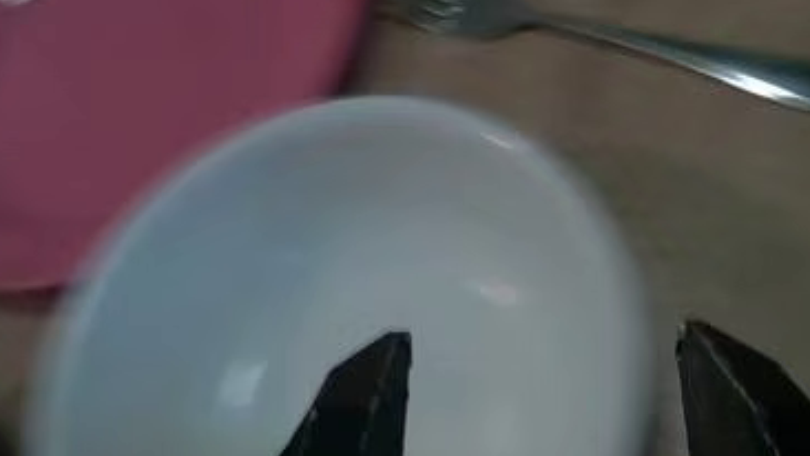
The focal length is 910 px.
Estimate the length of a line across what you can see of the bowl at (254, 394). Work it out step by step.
True span ~ 15.7 cm
Endpoints: (37, 380), (649, 421)
Span in pixels = sqrt((649 - 37)**2 + (421 - 380)**2) = 613 px
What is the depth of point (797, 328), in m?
0.238
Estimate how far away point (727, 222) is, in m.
0.256
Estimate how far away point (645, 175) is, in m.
0.270
